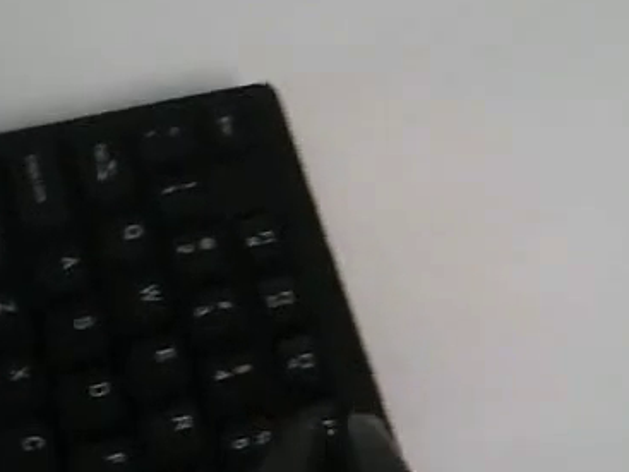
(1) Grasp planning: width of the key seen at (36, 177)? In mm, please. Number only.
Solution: 14
